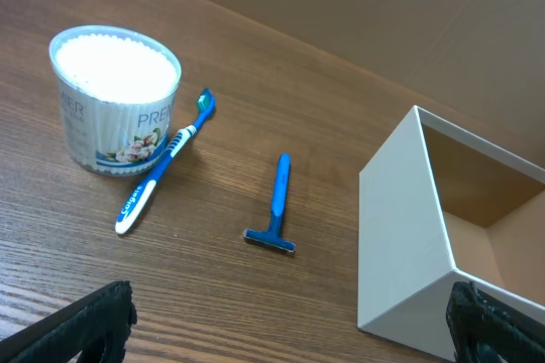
measured depth of the container seen at 108,126: 0.22m
approach-axis distance from the fingertips to the blue toothbrush seen at 137,200: 0.14m
the blue razor seen at 267,238 sideways correction: 0.02m left
